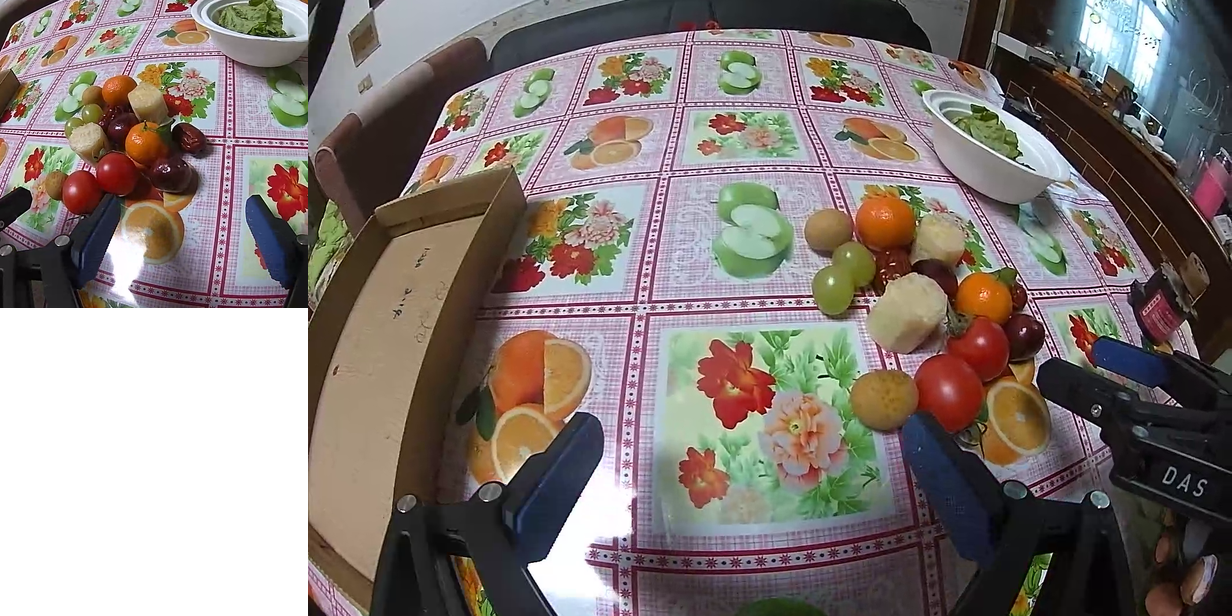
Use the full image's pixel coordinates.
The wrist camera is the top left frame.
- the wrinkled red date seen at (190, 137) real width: 20 millimetres
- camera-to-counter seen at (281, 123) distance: 176 millimetres
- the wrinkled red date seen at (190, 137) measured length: 30 millimetres
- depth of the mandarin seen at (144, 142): 152 millimetres
